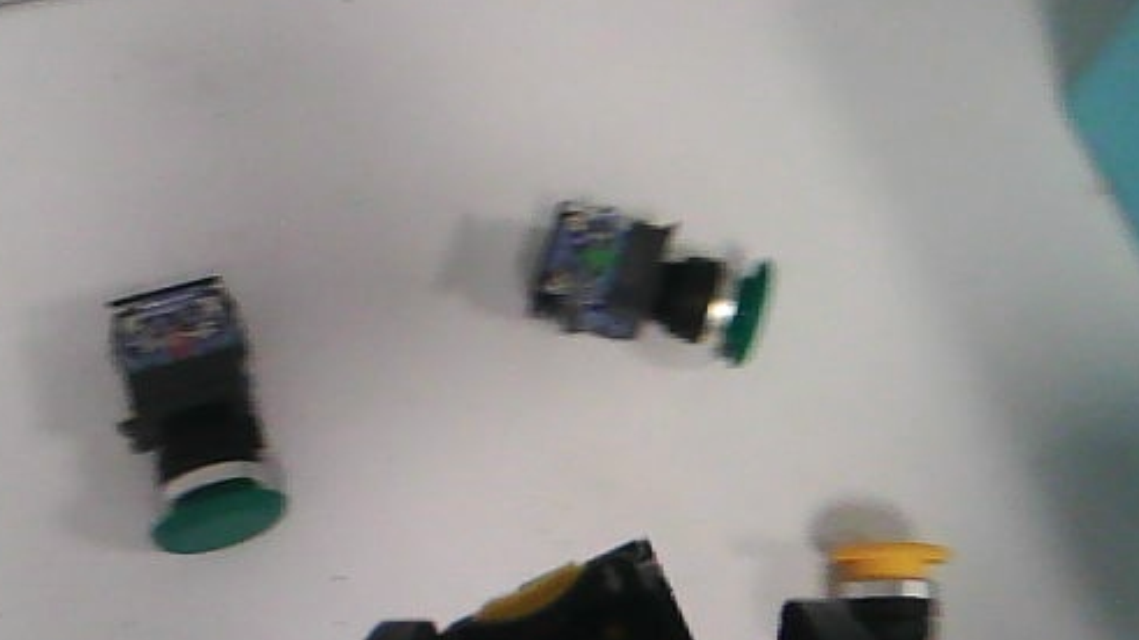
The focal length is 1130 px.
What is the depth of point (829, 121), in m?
0.427
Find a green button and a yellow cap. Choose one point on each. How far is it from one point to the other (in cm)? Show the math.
Green button: pixel (219, 515), depth ≈ 32.6 cm
Yellow cap: pixel (878, 557), depth ≈ 35.1 cm
Difference in the image plane ≈ 19.4 cm
Depth difference = 35.1 - 32.6 = 2.5 cm
Straight-line distance = √(difference in the image plane² + depth difference²) = √(19.4² + 2.5²) = 19.6 cm
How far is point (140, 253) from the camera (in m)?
0.369
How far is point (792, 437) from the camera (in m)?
0.389
